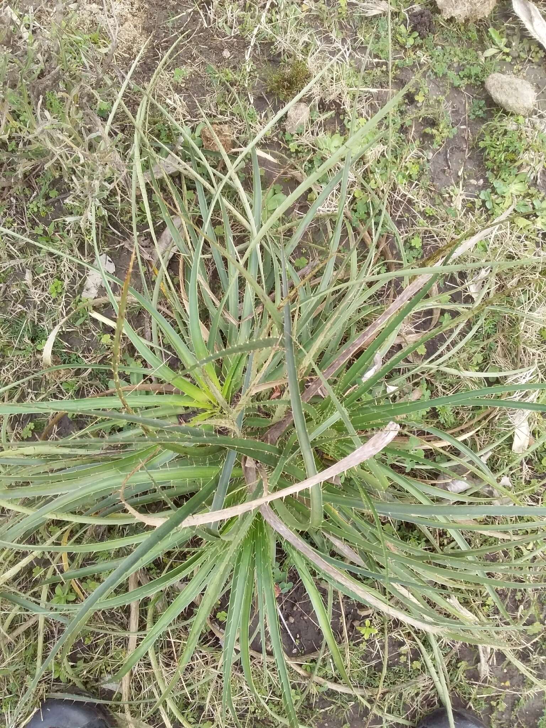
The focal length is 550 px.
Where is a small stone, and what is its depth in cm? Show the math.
Location: (512, 93)
Edge pixels: (487, 79), (534, 106)
Apparent size = sqrt((534 - 487)^2 + (106 - 79)^2) = 54 px
True size: about 8.3 cm
Depth = focal length * true size / apparent size = 550 * 8.3 / 54 = 84.5 cm
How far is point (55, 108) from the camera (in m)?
0.80
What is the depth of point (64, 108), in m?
0.79
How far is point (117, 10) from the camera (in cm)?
82.9
